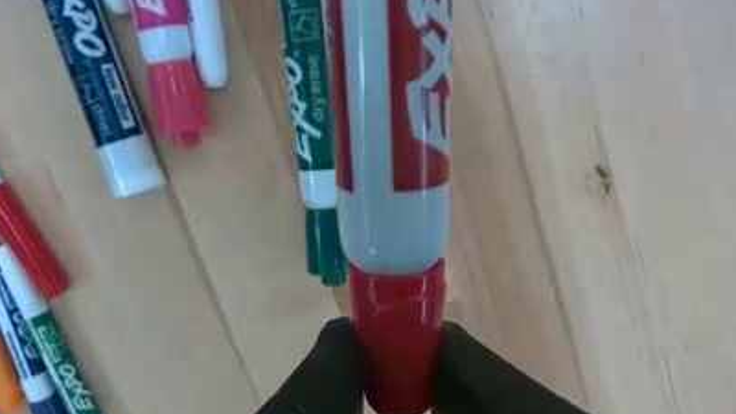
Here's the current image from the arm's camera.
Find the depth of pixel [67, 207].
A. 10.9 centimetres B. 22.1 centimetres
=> B. 22.1 centimetres
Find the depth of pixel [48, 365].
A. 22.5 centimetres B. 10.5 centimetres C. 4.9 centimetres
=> A. 22.5 centimetres
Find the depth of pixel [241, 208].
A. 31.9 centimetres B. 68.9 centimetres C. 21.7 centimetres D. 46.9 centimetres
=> C. 21.7 centimetres
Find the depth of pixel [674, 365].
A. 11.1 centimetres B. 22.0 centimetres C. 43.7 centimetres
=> B. 22.0 centimetres
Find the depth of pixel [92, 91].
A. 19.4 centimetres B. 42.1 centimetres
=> A. 19.4 centimetres
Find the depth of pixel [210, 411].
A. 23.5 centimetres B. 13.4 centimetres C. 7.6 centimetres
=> A. 23.5 centimetres
